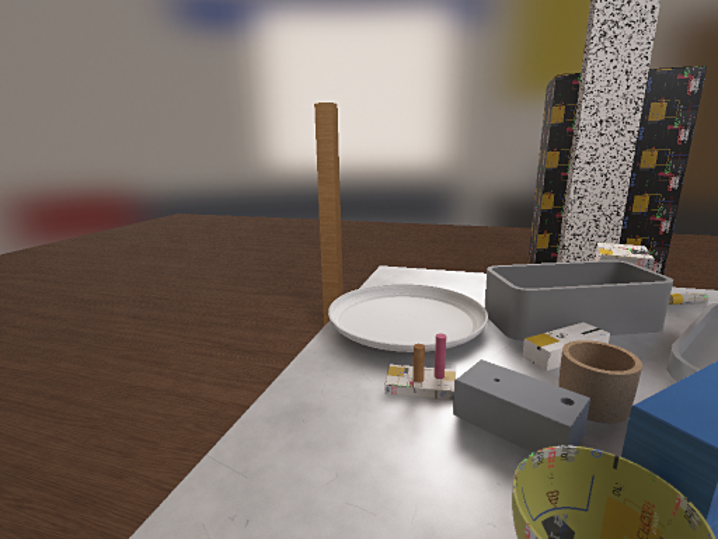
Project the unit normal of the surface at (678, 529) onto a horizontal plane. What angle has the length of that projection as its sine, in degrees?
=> 78
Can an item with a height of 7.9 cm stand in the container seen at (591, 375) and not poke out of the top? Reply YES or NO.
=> NO
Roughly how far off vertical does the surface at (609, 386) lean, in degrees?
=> 1
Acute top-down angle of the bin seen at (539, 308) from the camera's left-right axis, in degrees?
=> 6
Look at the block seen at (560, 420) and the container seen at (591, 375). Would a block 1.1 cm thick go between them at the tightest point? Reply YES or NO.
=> YES
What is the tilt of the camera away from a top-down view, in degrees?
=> 73
